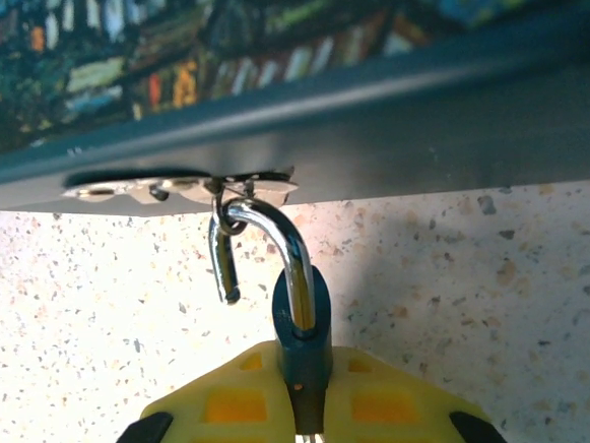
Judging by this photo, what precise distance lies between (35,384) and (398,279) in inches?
6.66

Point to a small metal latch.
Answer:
(182, 187)

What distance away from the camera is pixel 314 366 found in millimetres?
73

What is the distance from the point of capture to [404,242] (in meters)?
0.10

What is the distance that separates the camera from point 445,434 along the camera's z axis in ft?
0.19

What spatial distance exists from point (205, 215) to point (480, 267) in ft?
0.27

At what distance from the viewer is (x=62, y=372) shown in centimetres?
16.6

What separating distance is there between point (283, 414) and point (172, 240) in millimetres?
88

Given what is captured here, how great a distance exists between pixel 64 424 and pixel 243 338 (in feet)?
0.33

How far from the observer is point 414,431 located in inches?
2.28

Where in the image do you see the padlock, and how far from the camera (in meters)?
(303, 333), 0.073 meters

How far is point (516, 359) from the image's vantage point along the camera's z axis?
85 millimetres

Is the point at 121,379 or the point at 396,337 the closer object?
the point at 396,337

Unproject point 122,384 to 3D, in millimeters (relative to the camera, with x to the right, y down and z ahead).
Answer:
(-64, 60, 147)

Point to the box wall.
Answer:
(404, 116)

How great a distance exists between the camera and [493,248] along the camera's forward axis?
88mm

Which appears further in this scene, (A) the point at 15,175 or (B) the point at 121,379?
(B) the point at 121,379

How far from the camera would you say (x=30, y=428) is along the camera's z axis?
0.17 meters

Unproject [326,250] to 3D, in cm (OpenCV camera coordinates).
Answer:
(0.9, 0.8, 10.9)

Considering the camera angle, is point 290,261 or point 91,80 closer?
point 91,80
